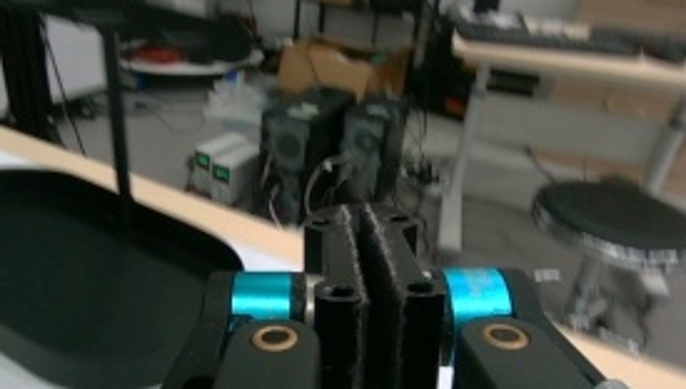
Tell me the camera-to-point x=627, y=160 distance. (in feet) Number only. 6.0
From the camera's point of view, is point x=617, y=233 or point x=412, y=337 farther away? point x=617, y=233
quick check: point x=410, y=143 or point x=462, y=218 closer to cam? point x=462, y=218
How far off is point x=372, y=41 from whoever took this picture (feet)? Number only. 10.9
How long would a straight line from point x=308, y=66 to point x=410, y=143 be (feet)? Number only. 2.2
